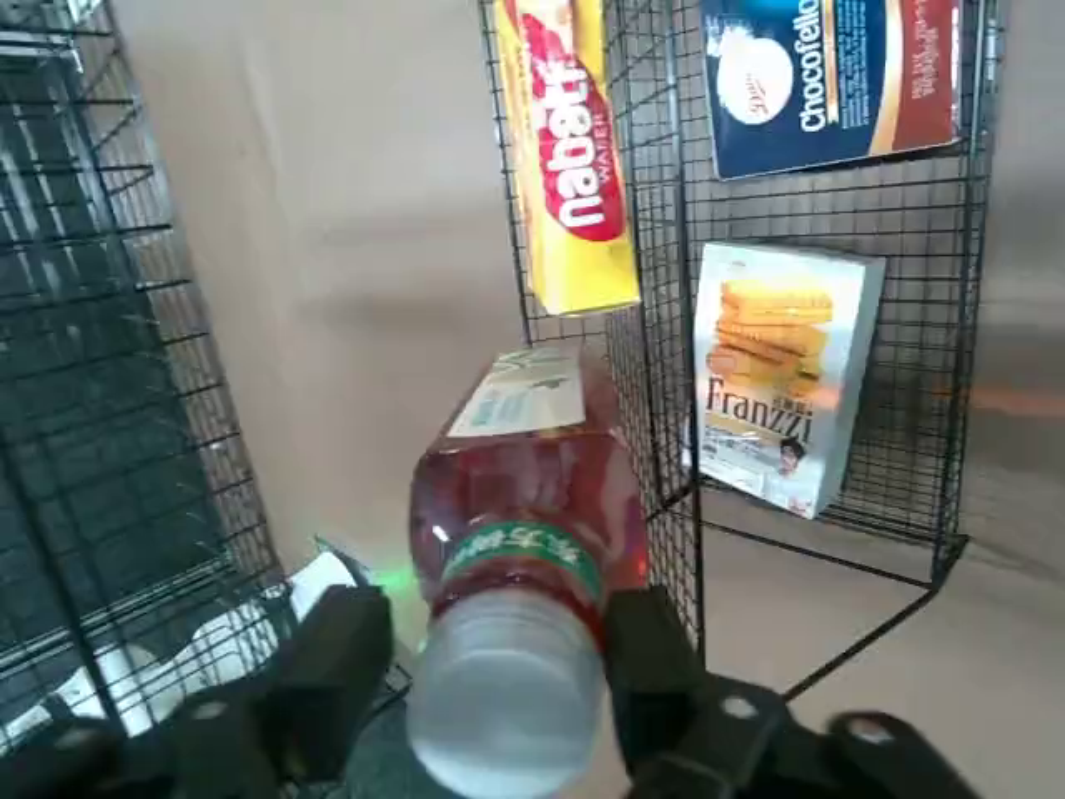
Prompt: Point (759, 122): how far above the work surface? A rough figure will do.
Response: 0.06 metres.

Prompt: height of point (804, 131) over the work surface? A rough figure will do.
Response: 0.06 metres.

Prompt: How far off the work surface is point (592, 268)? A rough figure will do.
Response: 0.21 metres.

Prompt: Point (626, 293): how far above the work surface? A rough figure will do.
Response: 0.20 metres.

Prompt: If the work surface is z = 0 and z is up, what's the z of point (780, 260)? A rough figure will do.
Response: 0.04 metres.

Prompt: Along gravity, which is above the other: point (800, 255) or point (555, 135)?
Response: Point (555, 135).

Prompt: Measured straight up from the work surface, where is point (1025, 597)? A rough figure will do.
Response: 0.00 metres.

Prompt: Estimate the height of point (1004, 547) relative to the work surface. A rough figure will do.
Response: 0.00 metres.

